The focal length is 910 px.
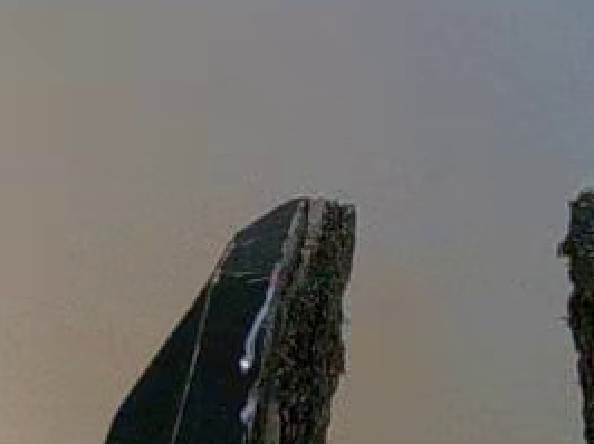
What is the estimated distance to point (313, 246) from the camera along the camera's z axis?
97mm

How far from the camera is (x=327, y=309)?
104 millimetres

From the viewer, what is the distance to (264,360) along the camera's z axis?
80 mm

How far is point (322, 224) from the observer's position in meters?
0.102

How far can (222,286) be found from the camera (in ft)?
0.285

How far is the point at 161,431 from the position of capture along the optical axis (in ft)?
0.245
